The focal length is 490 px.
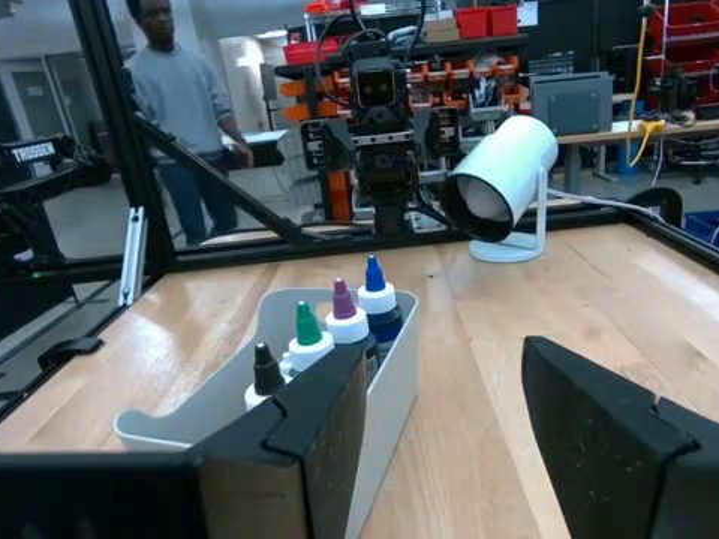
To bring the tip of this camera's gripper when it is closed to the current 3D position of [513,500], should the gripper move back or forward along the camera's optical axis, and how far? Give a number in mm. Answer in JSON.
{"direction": "forward", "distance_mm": 161}

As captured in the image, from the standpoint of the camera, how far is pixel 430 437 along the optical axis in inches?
12.91

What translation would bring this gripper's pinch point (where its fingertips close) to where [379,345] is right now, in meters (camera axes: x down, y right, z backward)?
(0.031, -0.006, -0.213)

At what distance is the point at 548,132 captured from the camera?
0.583 meters

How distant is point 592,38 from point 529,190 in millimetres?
3361

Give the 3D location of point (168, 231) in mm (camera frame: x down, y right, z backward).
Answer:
(-55, -273, -724)

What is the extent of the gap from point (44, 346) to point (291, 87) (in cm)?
176.8

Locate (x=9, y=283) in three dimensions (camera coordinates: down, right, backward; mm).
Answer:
(21, -515, -759)

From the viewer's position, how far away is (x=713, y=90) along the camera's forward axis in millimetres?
3002

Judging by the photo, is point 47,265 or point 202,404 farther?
point 47,265

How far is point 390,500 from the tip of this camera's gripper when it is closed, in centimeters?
21.1

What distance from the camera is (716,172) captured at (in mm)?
3178

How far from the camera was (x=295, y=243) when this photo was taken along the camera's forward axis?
72.8cm

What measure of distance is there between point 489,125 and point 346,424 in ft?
6.896

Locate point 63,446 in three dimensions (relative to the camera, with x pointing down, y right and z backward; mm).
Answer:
(132, -219, -378)

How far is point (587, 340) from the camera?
408 millimetres

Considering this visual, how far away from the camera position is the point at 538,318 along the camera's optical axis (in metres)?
0.458

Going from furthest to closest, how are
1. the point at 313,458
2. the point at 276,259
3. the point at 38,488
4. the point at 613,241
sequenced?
the point at 276,259, the point at 613,241, the point at 313,458, the point at 38,488

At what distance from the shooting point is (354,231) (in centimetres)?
75.9

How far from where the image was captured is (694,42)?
3.118 meters

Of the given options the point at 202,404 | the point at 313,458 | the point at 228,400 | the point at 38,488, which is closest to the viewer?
the point at 38,488

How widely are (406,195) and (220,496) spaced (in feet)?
2.157

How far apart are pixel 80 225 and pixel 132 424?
167.68 inches

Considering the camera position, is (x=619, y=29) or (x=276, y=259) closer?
(x=276, y=259)

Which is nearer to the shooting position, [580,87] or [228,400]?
[228,400]

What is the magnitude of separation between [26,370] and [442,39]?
2348mm

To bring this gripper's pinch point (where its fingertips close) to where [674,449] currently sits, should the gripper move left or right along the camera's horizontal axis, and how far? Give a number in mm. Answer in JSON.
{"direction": "right", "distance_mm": 19}
